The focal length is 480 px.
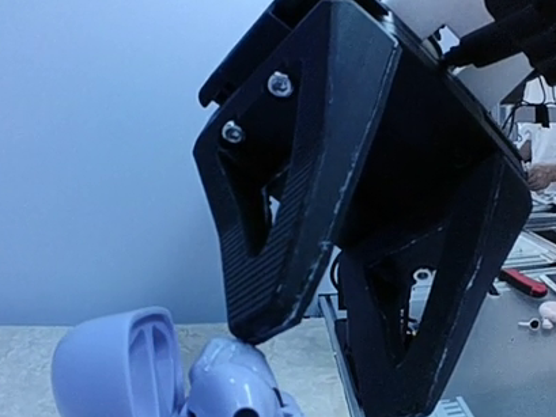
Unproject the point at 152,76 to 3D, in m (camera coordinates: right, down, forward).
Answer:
(-0.196, -0.212, 0.729)

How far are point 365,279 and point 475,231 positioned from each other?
0.039m

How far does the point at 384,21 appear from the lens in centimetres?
12.7

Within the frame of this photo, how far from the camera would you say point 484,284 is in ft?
0.380

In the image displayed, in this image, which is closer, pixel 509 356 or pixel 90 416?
pixel 90 416

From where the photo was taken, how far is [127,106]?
2.415 ft

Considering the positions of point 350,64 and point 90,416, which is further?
point 350,64

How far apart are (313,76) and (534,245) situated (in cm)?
107.6

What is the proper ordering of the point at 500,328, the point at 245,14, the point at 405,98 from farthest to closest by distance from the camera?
the point at 245,14 > the point at 500,328 > the point at 405,98

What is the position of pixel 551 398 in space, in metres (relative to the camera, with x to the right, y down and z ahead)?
(0.313, 0.207, 0.453)

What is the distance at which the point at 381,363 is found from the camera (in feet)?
0.380

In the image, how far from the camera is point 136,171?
2.488 ft

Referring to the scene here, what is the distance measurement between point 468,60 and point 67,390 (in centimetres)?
13.7

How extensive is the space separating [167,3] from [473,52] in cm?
67.9

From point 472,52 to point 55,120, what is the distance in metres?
0.747

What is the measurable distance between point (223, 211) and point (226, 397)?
58mm

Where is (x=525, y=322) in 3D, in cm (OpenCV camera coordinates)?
(36.9, 16.3, 63.4)

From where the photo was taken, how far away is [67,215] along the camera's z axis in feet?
2.517

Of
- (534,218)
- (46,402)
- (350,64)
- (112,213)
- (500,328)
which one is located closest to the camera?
(350,64)

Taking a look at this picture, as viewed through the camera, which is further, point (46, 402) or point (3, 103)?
point (3, 103)

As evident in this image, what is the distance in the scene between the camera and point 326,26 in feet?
0.359

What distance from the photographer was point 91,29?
707 millimetres

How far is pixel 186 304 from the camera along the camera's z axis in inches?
31.78
